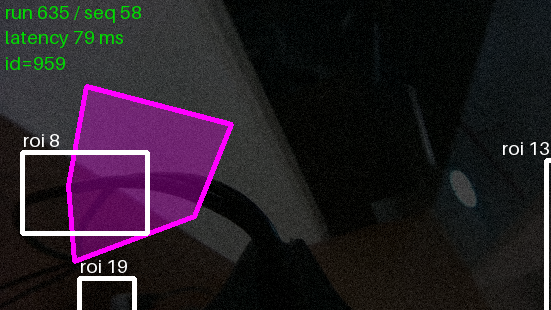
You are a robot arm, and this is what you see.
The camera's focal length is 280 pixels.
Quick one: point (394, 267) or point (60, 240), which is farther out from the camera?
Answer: point (394, 267)
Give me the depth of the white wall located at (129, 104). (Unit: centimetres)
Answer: 45.3 cm
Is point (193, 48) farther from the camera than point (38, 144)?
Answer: nope
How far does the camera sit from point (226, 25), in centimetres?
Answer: 41.1 cm
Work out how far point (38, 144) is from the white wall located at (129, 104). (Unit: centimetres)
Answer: 17.7 cm
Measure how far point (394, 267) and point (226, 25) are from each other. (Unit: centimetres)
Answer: 88.1 cm
